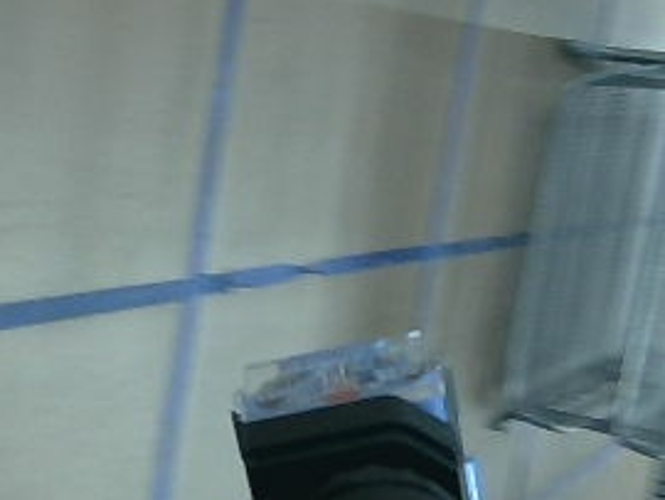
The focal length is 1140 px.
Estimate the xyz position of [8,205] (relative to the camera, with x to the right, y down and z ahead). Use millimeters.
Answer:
(-128, -18, 448)

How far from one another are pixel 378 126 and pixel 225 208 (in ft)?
0.581

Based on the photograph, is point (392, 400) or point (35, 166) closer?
point (392, 400)

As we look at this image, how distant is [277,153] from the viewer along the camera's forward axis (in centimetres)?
62.9

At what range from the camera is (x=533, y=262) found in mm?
957

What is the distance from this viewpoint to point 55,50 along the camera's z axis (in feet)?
1.487

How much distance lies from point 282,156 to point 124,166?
0.143 metres

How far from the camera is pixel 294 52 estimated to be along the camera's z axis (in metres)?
0.622

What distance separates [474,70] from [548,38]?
16.2 centimetres

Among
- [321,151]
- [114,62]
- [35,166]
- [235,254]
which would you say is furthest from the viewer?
[321,151]

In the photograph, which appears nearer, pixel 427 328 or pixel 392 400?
pixel 392 400

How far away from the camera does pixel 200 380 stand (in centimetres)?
60.6

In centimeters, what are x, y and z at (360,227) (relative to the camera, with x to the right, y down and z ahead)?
(1.8, -1.5, 74.6)

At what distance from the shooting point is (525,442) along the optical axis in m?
1.064

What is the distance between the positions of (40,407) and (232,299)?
0.150 meters

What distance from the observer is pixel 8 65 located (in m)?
0.431

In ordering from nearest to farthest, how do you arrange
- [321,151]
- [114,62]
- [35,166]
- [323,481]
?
[323,481] → [35,166] → [114,62] → [321,151]

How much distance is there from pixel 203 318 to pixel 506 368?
441mm

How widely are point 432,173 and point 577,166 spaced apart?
0.521 ft

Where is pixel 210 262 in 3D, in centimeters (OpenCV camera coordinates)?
(-6.4, 0.6, 59.2)

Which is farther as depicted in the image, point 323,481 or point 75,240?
point 75,240

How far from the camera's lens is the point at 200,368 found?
60.4 centimetres

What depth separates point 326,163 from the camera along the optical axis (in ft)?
2.241
